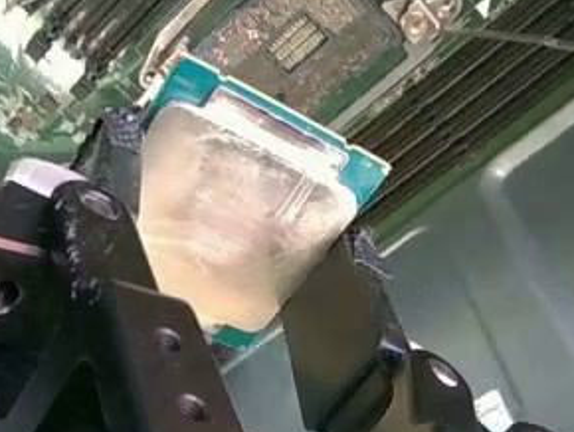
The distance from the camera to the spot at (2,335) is 10 cm.
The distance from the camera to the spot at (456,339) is 28 cm.
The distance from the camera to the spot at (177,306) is 9 cm.
